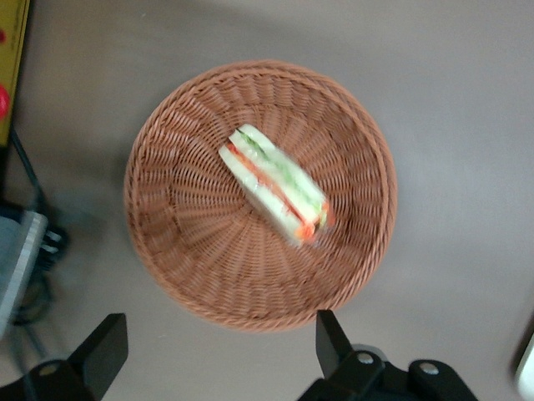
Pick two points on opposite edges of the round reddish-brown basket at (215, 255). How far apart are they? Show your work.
Physical size: about 28.9 cm
Opposite edges: (139, 254), (381, 135)
Size in the image = sqrt((381 - 139)^2 + (254 - 135)^2) = 270 px
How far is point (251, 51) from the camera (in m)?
0.374
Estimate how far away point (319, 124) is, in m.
0.372
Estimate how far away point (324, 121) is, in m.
0.365
